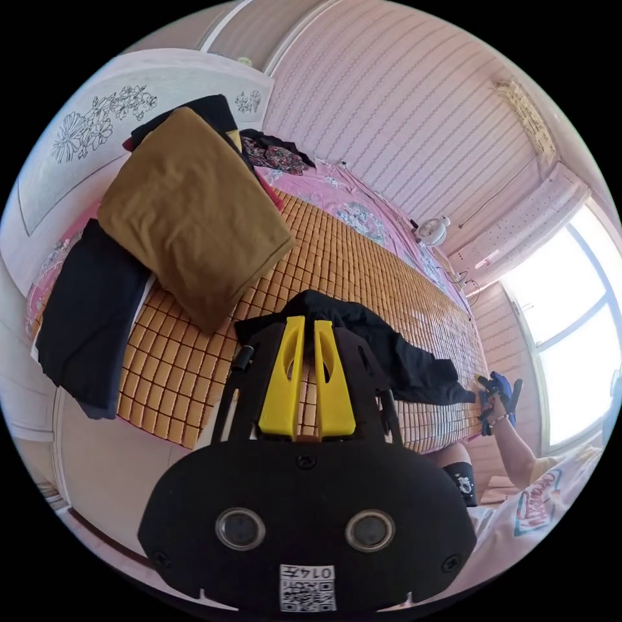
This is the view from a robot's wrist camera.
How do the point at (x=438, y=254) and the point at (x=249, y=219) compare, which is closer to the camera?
the point at (x=249, y=219)

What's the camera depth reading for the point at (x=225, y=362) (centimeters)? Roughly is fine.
30 centimeters

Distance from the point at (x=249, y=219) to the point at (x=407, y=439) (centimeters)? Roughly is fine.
64 centimeters

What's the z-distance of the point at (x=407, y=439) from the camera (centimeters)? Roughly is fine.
41 centimeters

